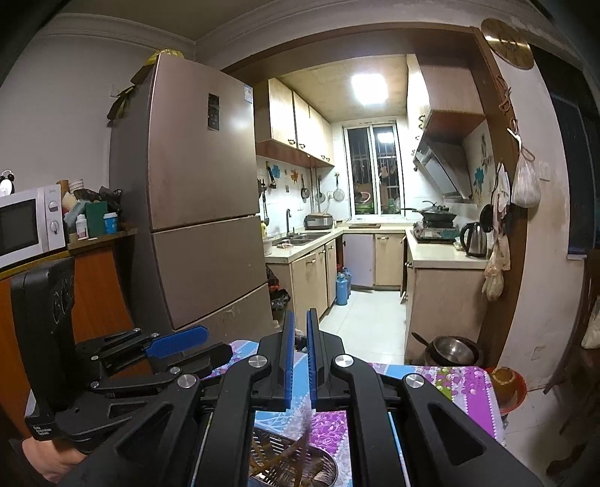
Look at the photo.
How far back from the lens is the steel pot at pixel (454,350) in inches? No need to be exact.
42 in
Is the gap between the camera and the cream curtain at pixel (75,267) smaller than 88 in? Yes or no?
I don't see a cream curtain.
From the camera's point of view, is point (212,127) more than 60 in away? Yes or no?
no
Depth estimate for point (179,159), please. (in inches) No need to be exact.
26 in
